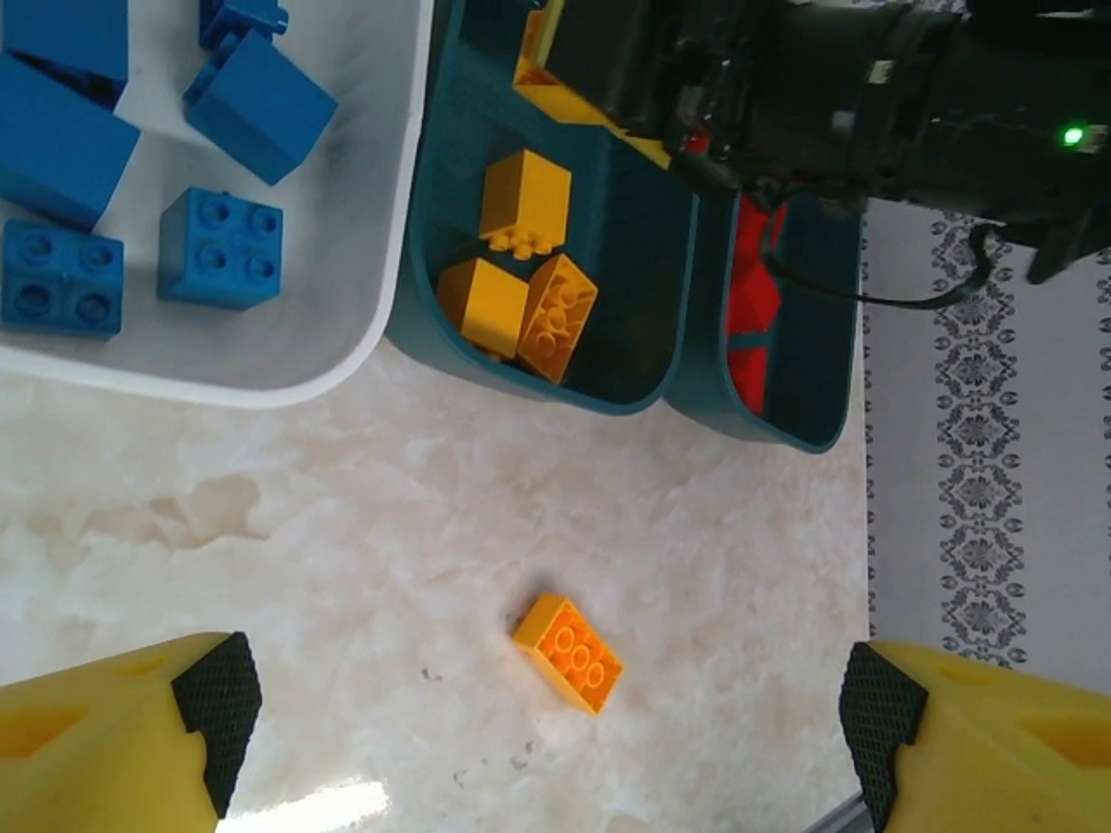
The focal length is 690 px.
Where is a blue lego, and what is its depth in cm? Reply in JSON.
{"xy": [252, 103], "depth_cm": 24.5}
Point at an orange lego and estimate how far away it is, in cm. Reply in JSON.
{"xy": [561, 642], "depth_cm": 35.6}
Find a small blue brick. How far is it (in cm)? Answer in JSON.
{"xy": [221, 238], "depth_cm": 23.0}
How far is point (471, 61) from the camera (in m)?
0.352
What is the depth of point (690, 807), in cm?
45.0
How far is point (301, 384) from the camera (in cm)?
22.1
